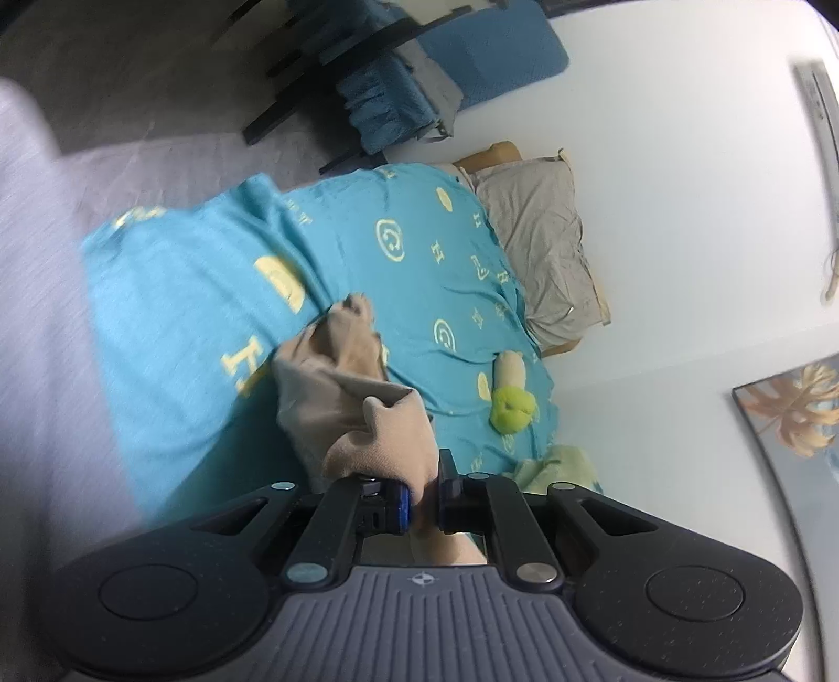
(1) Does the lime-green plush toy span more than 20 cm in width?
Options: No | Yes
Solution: No
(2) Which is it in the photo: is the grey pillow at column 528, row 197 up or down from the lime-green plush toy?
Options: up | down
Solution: up
